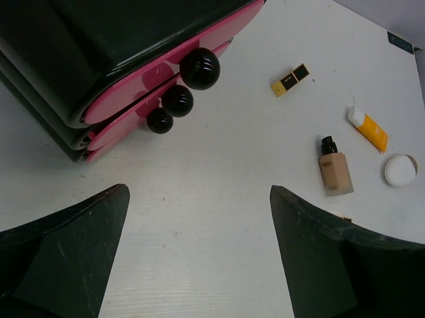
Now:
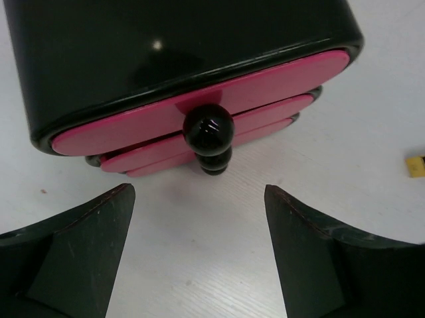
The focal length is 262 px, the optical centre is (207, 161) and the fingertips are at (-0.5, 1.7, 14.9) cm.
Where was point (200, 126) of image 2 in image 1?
[198, 65]
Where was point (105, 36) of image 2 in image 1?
out of view
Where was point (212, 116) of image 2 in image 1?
[206, 56]
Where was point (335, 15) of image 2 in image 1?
out of view
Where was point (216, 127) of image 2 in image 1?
[210, 63]
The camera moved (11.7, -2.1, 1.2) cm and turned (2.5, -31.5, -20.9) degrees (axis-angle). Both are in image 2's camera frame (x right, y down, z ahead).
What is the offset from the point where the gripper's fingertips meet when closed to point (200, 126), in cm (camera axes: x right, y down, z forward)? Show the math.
In image 1: (198, 65)
Lens distortion: small
Without the rotation = (198, 65) rotated by (-2.5, 31.5, 20.9) degrees = (393, 94)
Parallax in x = 393 - 200 = 193 px
Pixels from centre = 393 - 207 = 186 px
Depth = (focal length × move right - pixels from centre × move ahead) / parallax = (262 × 11.7 - 186 × 1.2) / 193 = (3065.4 - 223.2) / 193 = 2842.2 / 193 = 14.7 cm
Right of the camera = (x - centre x) × depth / focal length = (200 - 207) × 14.7 / 262 = -0.4 cm
Down from the camera = (y - centre y) × depth / focal length = (126 - 161) × 14.7 / 262 = -2.0 cm
From the fingertips = (right, down, depth) - fingertips = (-0.4, -2.0, 14.7) - (-0.5, 1.7, 14.9) = (0.1, -3.7, -0.2) cm
Between the fingers? no
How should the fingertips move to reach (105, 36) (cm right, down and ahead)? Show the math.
In image 1: out of view, so can't triangulate
Estimated depth ≈ 13.3 cm
Right of the camera ≈ -5.2 cm
Down from the camera ≈ -6.5 cm
From the fingertips = (right, down, depth) - fingertips = (-5.2, -6.5, 13.3) - (-0.5, 1.7, 14.9) = (-4.7, -8.2, -1.6) cm
Between the fingers? no
